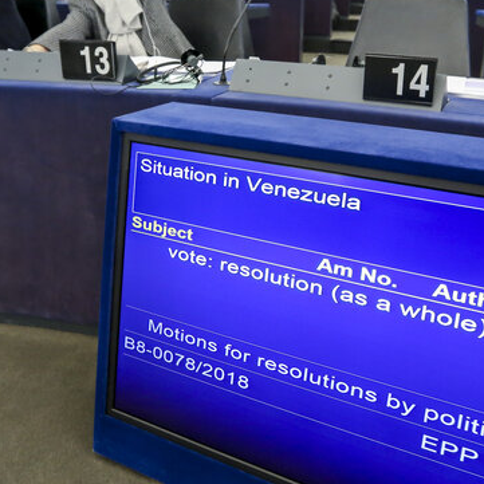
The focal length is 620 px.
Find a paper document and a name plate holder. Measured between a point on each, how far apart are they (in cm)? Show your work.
Paper document: pixel (476, 87), depth ≈ 170.1 cm
Name plate holder: pixel (315, 83), depth ≈ 156.2 cm
Gap across the image ≈ 44.3 cm
Depth gap = 170.1 - 156.2 = 13.9 cm
Total distance = √(gap across the image² + depth gap²) = √(44.3² + 13.9²) = 46.4 cm
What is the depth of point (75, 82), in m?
1.72
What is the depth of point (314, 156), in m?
1.11
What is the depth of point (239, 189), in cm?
117.7
